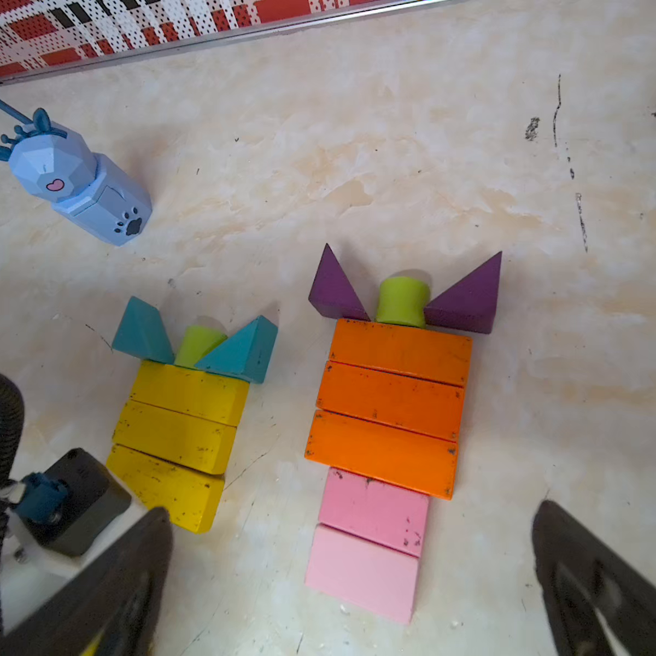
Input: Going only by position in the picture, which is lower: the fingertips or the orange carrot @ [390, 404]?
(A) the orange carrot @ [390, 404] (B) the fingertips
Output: B
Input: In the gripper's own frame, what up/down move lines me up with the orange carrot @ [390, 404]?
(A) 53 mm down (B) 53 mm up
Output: A
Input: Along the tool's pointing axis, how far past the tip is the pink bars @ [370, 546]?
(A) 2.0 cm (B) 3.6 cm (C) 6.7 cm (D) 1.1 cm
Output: C
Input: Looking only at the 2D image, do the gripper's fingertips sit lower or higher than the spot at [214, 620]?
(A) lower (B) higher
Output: B
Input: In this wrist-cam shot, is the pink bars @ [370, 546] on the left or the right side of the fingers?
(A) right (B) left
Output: A
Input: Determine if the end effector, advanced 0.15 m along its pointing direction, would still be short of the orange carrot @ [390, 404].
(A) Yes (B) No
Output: B
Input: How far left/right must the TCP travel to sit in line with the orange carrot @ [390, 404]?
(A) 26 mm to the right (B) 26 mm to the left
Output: A
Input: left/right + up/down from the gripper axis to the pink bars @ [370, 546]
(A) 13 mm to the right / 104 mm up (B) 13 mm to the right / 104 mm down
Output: B
